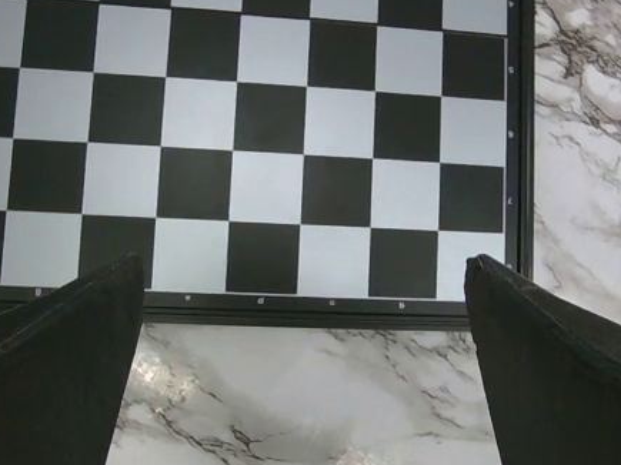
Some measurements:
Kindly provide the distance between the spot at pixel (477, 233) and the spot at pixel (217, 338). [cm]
around 14.7 cm
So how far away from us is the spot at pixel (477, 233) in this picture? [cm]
around 28.9 cm
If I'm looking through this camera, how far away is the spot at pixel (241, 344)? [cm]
around 30.0 cm
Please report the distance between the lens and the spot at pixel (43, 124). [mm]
around 275 mm
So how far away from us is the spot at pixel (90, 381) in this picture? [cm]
around 11.9 cm
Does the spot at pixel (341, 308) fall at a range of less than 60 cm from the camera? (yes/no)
yes
